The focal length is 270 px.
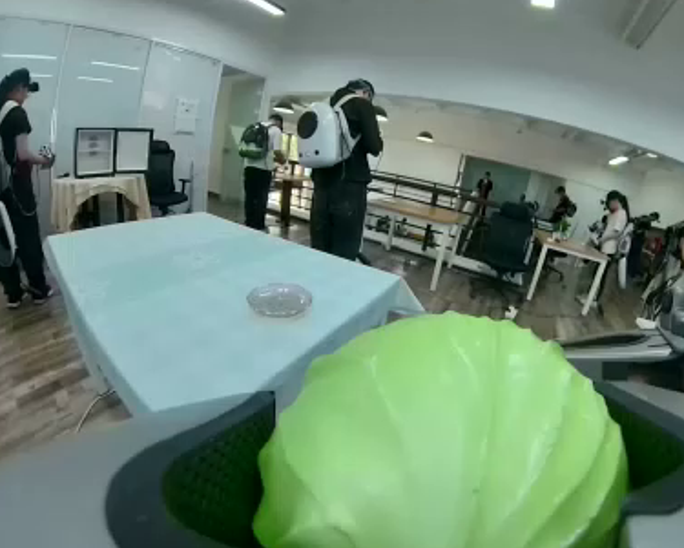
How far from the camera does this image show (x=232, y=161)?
476.3 cm

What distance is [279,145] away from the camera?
11.062 ft

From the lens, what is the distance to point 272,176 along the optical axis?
11.686ft

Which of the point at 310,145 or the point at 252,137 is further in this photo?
the point at 252,137

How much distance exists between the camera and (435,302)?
245.9 centimetres

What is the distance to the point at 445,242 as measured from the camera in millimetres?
2463

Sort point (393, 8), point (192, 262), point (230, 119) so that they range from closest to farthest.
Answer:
point (192, 262), point (393, 8), point (230, 119)

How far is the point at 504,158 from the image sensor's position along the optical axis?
440.3cm

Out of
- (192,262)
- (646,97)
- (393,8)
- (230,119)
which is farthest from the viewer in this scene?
(230,119)

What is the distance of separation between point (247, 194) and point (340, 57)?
235.6 cm

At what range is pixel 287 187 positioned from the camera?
172.56 inches

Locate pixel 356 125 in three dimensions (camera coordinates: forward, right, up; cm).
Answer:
(173.2, 5.5, 99.5)

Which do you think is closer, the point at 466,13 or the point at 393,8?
the point at 466,13

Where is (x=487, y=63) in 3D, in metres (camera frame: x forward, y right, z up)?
(2.440, 1.562, 2.566)

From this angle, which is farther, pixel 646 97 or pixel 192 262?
pixel 646 97

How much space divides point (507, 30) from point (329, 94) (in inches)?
103.16

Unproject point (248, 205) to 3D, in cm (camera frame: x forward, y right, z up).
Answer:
(357.9, -121.1, 85.5)

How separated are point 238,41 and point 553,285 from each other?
5.81 meters

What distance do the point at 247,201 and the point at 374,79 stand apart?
7.672 feet

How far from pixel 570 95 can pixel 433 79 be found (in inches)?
67.02

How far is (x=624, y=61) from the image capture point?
149.1 cm

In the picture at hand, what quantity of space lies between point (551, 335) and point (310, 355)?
95.47 inches

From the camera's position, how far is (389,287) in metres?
0.88
